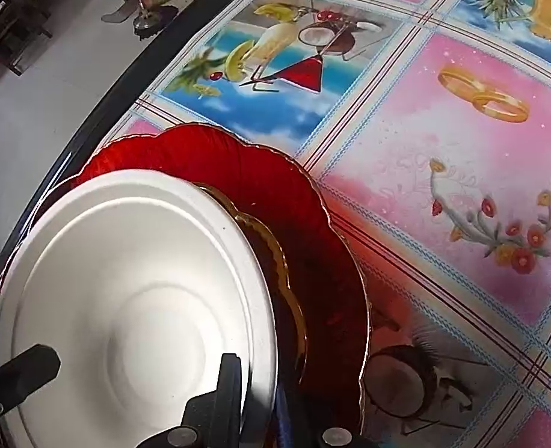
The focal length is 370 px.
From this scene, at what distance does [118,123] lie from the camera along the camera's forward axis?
257 millimetres

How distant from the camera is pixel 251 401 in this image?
0.10m

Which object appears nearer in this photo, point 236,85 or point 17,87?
point 236,85

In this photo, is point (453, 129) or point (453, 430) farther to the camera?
point (453, 129)

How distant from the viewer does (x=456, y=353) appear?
136mm

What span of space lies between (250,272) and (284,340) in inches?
1.26

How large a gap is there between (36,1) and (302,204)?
358.6cm

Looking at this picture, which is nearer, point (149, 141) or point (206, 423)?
point (206, 423)

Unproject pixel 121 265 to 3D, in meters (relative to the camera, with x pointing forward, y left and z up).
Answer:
(0.171, 0.076, -0.019)

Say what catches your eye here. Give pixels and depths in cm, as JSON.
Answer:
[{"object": "white plate", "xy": [135, 322], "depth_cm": 17.5}]

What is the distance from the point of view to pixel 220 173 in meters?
0.16

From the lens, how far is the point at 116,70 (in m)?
1.62

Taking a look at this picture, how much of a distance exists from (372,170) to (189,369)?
13.0cm

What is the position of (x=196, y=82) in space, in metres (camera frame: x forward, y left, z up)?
(0.243, 0.054, 0.100)

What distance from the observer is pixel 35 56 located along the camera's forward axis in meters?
2.23

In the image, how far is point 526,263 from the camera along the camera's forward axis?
138 mm

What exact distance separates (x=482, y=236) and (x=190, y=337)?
0.14 metres

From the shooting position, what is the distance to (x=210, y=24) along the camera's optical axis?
266mm
